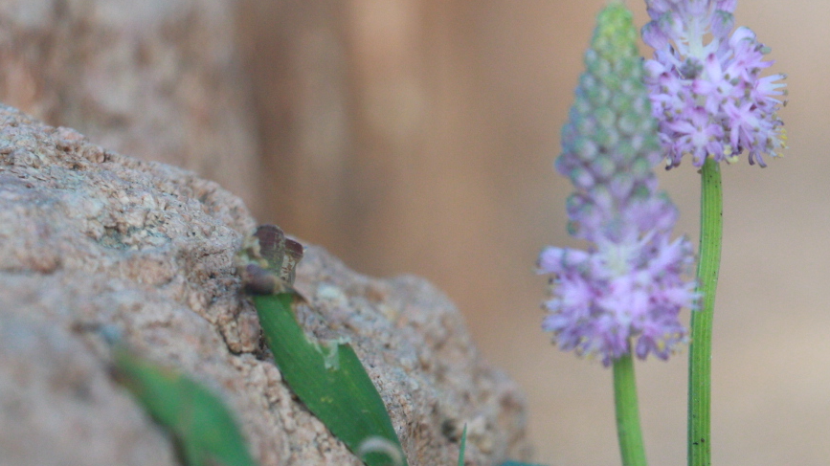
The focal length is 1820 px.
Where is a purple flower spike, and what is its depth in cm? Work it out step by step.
Pixel: (616, 214)
Edges: (609, 5), (620, 354)
Span in pixels = sqrt((620 - 609)**2 + (354 - 5)**2) = 349 px
True span ~ 4.6 cm
Distance from the camera = focal length * true span / span in pixels = 1820 * 4.6 / 349 = 24.0 cm
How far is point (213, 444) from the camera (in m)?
0.22
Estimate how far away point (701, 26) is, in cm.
25.2
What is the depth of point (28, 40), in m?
0.40
